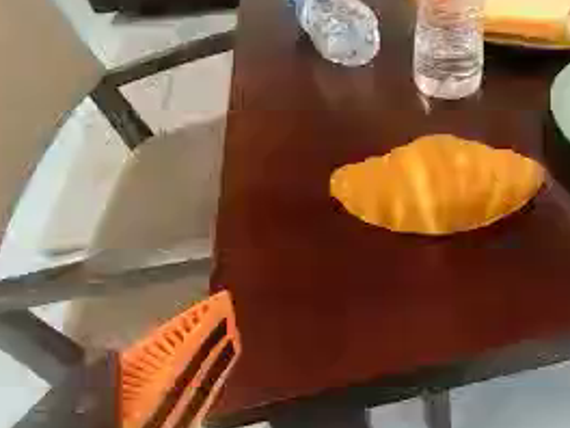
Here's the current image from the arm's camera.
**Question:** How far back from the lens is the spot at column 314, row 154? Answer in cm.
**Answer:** About 41.3 centimeters

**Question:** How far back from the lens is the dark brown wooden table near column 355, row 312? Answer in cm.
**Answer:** About 29.6 centimeters

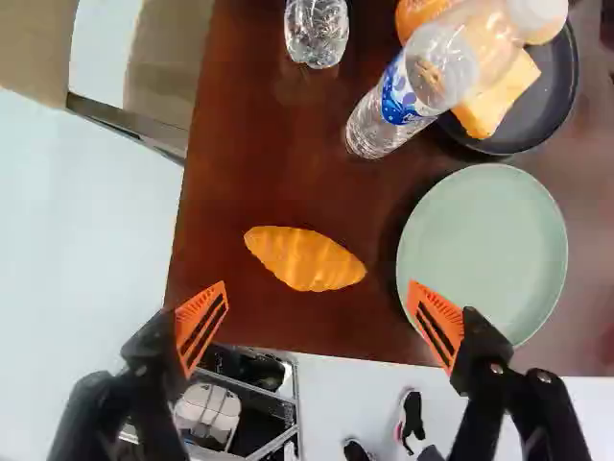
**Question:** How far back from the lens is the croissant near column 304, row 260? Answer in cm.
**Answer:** About 23.8 centimeters

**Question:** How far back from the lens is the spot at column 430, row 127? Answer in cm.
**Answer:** About 28.9 centimeters

